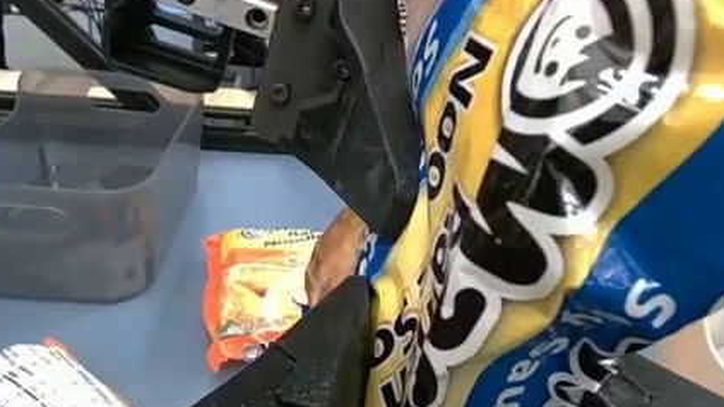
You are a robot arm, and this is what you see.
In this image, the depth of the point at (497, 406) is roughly 0.067 m.
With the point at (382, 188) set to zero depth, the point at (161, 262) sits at 0.281 m.
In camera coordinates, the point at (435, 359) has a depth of 0.070 m.
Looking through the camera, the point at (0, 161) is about 0.409 m away.
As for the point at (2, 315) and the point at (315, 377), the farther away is the point at (2, 315).
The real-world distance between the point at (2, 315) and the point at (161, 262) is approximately 0.093 m.
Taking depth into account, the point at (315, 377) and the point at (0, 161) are 0.426 m apart.
